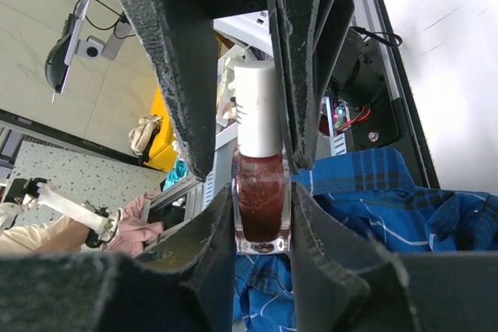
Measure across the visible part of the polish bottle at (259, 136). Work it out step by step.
Real size ≈ 6.1 cm
Opposite edges: (259, 61), (261, 241)
Size in the image = √((261 − 259)² + (241 − 61)²) = 180 px
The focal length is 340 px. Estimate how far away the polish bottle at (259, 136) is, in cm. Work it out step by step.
Depth = focal length × real size / size in the image = 340 × 6.1 / 180 = 11.5 cm
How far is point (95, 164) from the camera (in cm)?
248.9
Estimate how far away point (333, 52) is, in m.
0.133
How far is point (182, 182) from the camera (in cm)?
87.0
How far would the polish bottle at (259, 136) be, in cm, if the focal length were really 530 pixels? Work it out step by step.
Depth = focal length × real size / size in the image = 530 × 6.1 / 180 = 18.0 cm
